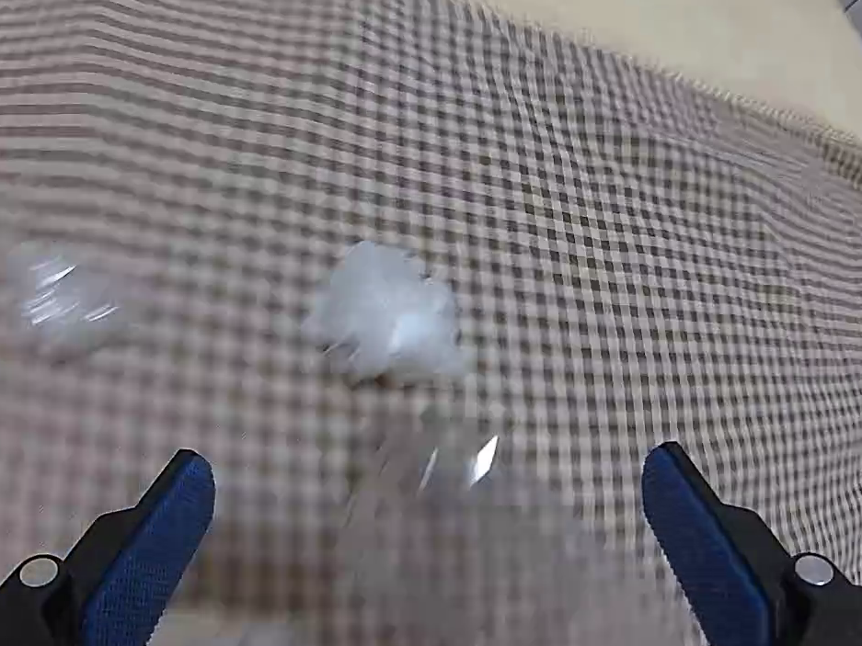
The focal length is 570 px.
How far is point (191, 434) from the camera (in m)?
0.213
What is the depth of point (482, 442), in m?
0.257
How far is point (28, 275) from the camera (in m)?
0.208
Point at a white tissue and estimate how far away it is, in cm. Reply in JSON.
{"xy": [379, 314], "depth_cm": 26.4}
